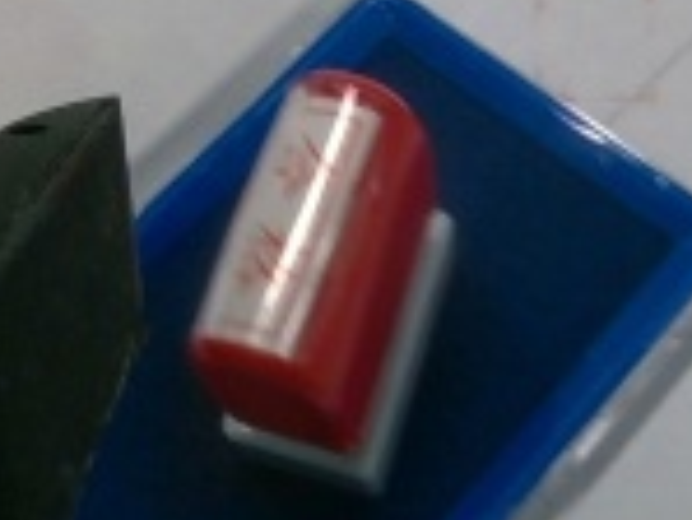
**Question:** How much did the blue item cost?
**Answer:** The photo doesn't show what it cost, so I can't tell.

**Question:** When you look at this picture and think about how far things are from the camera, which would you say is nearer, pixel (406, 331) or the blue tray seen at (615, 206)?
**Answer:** pixel (406, 331)

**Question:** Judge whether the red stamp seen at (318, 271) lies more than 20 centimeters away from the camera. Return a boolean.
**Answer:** false

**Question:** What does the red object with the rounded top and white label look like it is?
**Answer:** A hand stamp.

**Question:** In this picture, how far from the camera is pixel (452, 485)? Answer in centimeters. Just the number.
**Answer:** 15.8

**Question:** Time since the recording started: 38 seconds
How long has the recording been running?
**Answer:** 38 seconds.

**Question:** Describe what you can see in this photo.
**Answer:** A red object that looks like a hand stamp, with a white label and a pale base, rests on a dark surface inside a blue frame like a tray or ink pad. The surface around it is whitish, and a dark, blurry shape, probably part of the gripper, comes in from the left. The picture is somewhat blurry.

